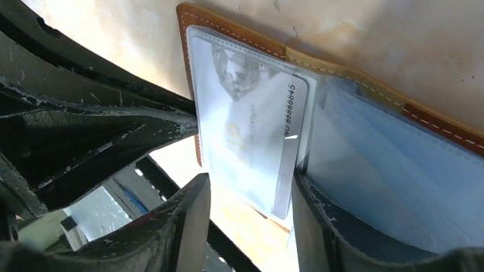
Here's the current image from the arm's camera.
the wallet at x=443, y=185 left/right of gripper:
right
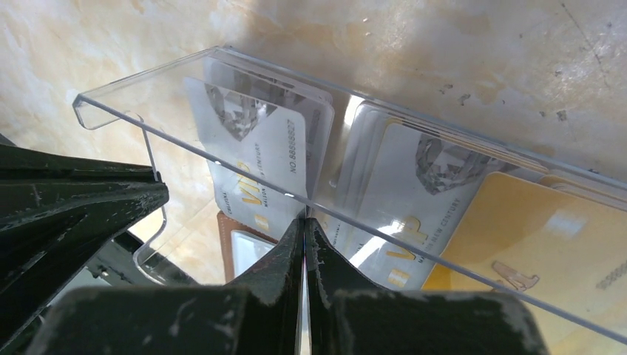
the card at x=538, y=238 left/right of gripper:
right
